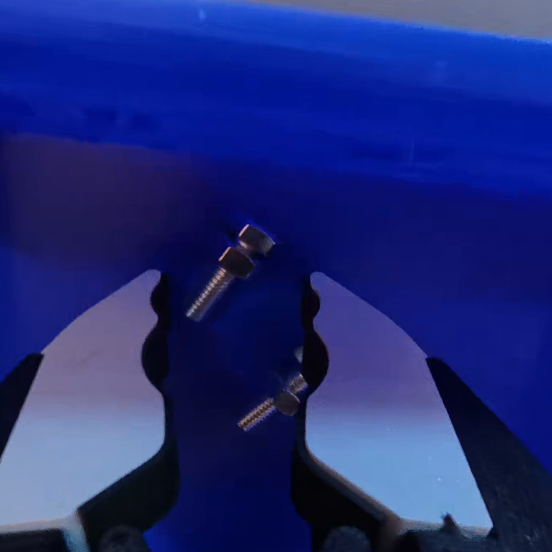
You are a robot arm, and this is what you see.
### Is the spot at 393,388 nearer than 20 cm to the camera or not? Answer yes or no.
yes

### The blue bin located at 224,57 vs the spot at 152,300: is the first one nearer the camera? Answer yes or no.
yes

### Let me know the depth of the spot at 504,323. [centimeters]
16.5 cm

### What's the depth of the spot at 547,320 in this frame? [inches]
6.5 in

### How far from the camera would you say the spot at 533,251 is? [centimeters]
15.7 cm

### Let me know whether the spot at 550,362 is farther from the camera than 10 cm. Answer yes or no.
yes

